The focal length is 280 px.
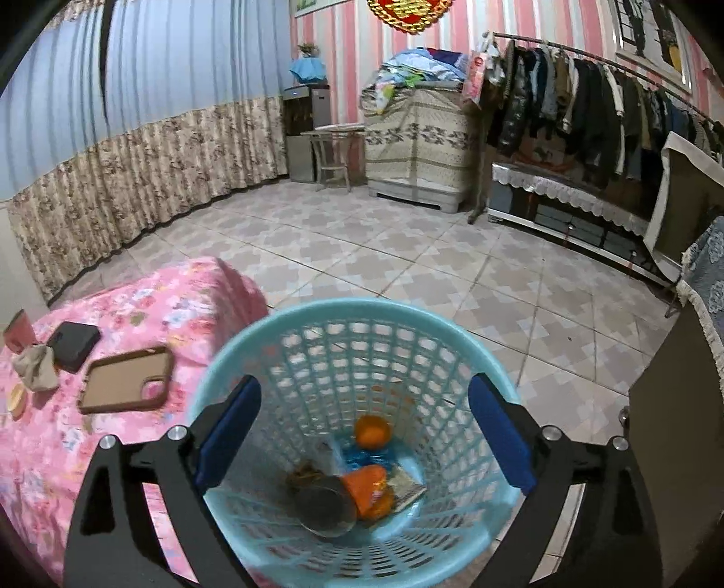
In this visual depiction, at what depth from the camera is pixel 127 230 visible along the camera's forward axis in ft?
5.412

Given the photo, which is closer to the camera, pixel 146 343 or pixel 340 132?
pixel 146 343

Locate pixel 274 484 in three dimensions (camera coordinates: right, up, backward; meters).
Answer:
(-0.097, -0.206, -0.245)

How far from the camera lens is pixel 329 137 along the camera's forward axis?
88.59 inches

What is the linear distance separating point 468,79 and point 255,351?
1.774 metres

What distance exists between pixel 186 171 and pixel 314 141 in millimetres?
1221

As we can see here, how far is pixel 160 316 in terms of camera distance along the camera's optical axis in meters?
0.286

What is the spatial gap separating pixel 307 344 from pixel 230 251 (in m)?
1.407

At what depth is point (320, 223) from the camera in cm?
169.1

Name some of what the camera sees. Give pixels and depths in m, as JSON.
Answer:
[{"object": "dark cup", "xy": [326, 506], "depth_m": 0.220}, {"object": "blue basket", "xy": [253, 352], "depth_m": 0.232}]

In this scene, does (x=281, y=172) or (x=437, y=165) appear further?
(x=281, y=172)

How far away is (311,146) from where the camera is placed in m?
2.349

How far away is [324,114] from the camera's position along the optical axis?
2.265 m

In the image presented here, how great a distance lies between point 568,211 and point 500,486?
181.7 centimetres

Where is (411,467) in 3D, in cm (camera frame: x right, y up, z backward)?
(6.6, -23.7, -33.2)

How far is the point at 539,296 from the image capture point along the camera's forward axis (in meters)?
1.054

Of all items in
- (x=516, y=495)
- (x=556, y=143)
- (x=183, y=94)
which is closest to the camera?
(x=516, y=495)

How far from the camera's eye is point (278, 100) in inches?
88.39
